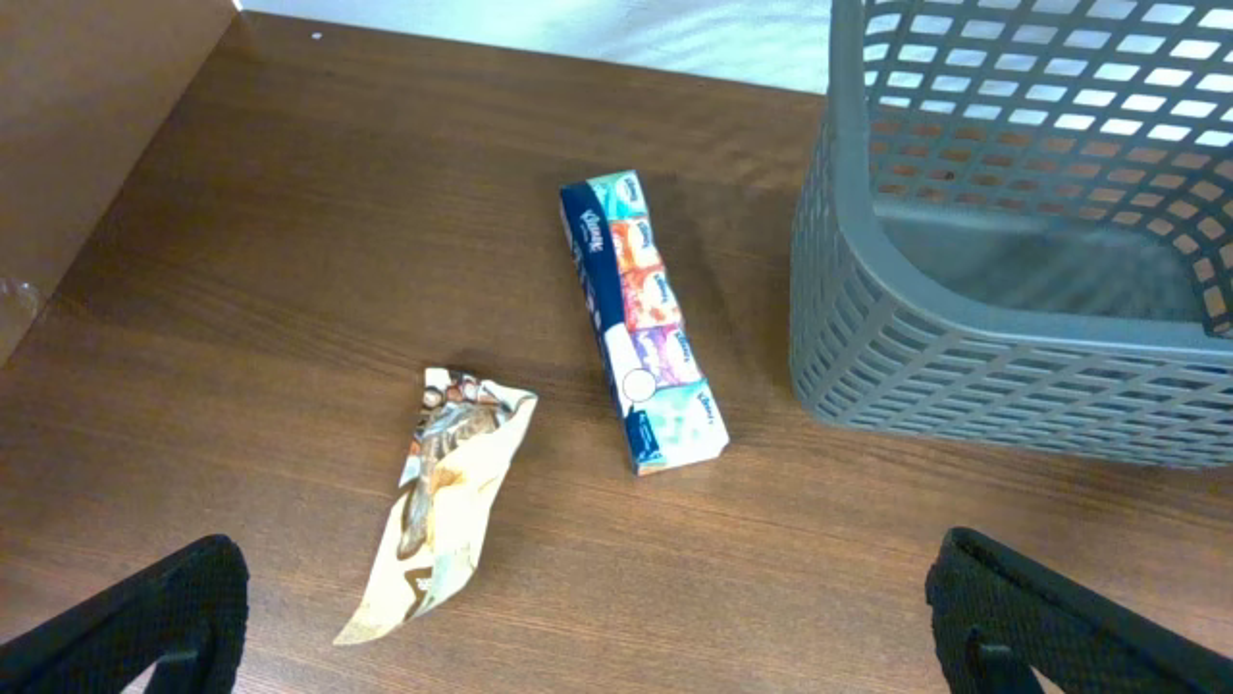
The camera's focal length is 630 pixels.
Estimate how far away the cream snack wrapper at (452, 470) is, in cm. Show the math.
Actual size ≈ 18.1 cm
Edges: (400, 624), (483, 381)
Size in pixels = √((483 − 400)² + (624 − 381)²) = 257 px
Depth = focal length × actual size / size in pixels = 630 × 18.1 / 257 = 44.4 cm
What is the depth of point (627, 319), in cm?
51.2
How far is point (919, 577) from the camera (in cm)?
48.6
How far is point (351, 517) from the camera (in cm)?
49.9
